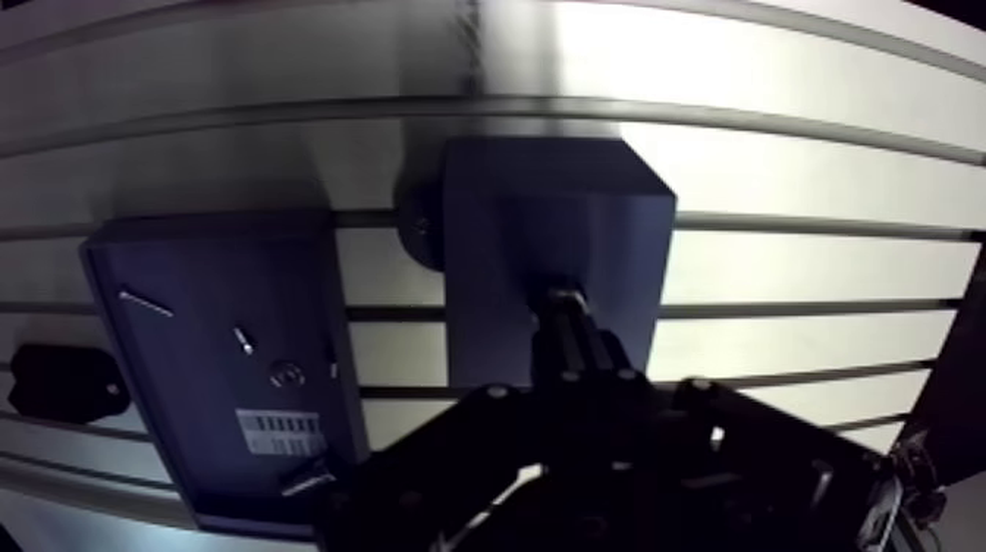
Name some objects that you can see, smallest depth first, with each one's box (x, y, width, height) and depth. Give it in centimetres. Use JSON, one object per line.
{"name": "dark blue box", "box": [443, 138, 233, 250], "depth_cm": 17.1}
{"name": "black plastic part", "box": [396, 182, 49, 90], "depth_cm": 23.6}
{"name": "black plastic part", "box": [9, 345, 122, 79], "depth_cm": 27.6}
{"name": "metal screw", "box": [270, 361, 35, 27], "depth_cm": 27.9}

